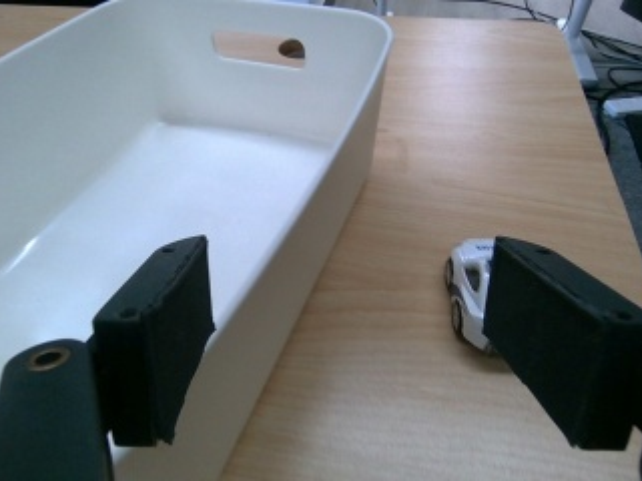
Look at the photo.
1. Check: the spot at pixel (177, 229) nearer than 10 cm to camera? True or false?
false
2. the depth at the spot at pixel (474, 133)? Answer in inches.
12.9 in
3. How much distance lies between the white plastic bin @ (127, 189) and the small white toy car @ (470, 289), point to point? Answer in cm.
23.2 cm
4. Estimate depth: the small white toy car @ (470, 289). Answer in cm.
20.5 cm
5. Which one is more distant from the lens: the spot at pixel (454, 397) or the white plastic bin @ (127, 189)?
the white plastic bin @ (127, 189)
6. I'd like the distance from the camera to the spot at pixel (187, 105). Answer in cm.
33.9 cm
